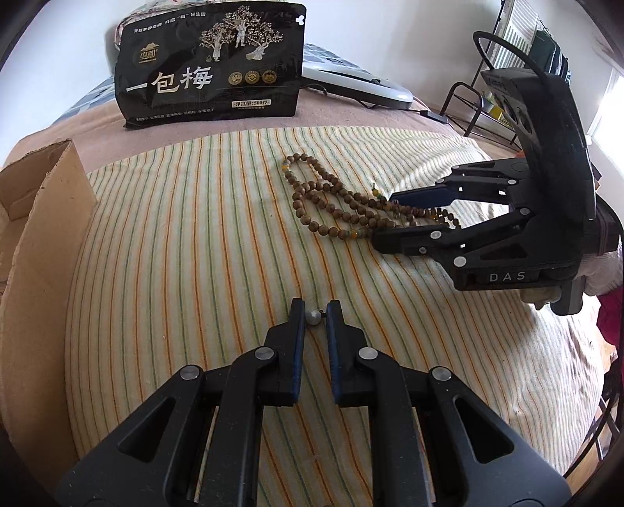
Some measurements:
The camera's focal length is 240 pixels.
which nearer point column 341, row 400 vs point column 456, row 299: point column 341, row 400
far object point column 475, row 316 vs point column 218, row 352: point column 475, row 316
point column 299, row 82 distance to camera (mm): 236
point column 325, row 61 or point column 385, row 306 farther away: point column 325, row 61
point column 385, row 306–point column 341, row 400 distance (mm): 79
